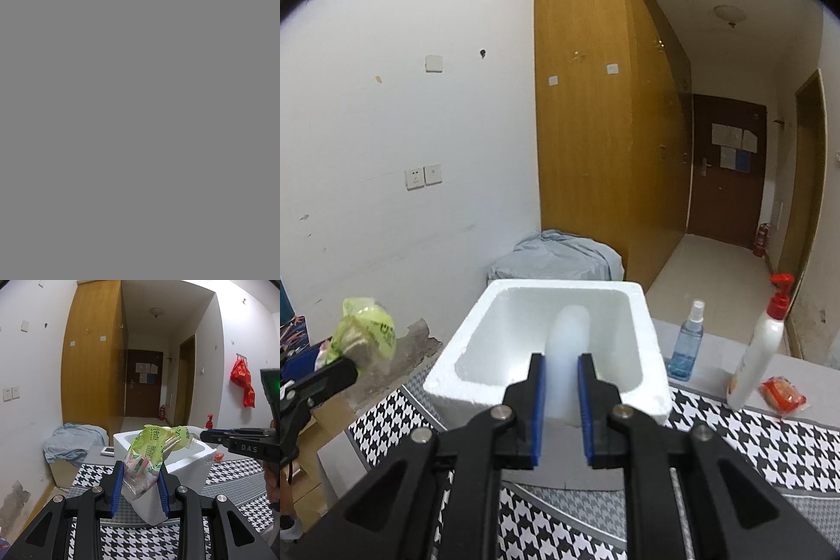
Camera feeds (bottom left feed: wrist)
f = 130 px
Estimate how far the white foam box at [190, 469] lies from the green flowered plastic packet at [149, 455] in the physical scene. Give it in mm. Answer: 137 millimeters
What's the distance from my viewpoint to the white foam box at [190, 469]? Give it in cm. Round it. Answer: 21 centimeters
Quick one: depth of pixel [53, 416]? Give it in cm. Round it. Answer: 121 centimeters
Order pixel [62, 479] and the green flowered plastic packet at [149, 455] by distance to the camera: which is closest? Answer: The green flowered plastic packet at [149, 455]
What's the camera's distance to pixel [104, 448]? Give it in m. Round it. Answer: 0.55 meters
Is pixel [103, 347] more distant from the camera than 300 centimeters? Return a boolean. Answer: False
